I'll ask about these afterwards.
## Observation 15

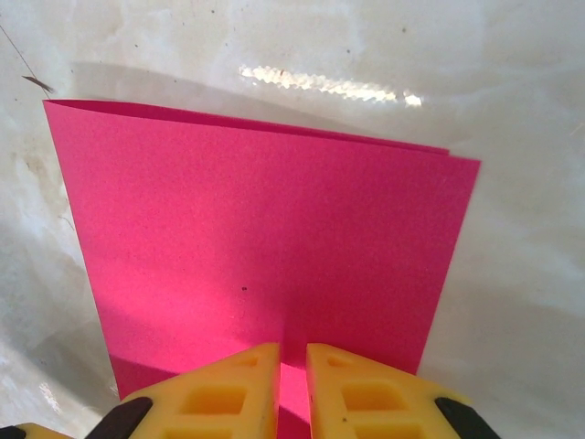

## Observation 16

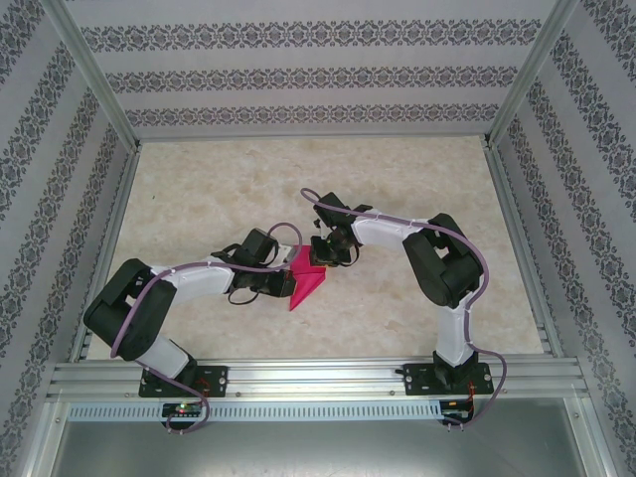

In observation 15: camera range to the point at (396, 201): 6.8 cm
